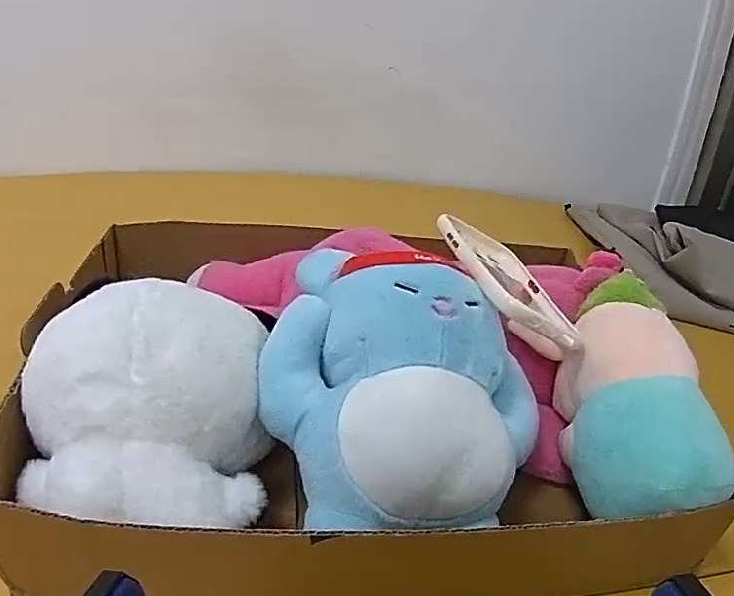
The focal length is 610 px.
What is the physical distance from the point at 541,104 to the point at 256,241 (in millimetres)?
663

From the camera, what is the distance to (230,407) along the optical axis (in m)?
0.318

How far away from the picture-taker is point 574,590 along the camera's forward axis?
1.054ft

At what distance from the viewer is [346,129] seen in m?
0.972

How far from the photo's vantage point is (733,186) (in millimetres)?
1058

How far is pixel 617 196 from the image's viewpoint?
43.05 inches

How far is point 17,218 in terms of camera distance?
0.742 metres

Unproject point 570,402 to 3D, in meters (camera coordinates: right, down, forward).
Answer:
(0.138, 0.068, 0.389)

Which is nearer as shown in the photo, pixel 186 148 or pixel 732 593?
pixel 732 593

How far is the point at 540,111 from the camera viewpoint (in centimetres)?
99.3

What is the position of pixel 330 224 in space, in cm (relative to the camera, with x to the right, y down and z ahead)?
(-5.0, -9.9, 80.8)

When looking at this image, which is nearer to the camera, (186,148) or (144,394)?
(144,394)

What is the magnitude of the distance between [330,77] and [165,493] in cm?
78.6

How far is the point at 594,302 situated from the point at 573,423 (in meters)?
0.088

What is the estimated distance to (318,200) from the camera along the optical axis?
889 millimetres

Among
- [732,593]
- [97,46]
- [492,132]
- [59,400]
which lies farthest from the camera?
[492,132]

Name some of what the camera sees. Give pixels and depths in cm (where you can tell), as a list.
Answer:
- clear phone case (504, 297)
- grey cloth bag (700, 280): 73.8 cm
- pink plush (257, 280): 49.7 cm
- white plush (145, 389): 29.4 cm
- teal-and-pink plush (646, 414): 32.4 cm
- shallow cardboard box (345, 572): 27.7 cm
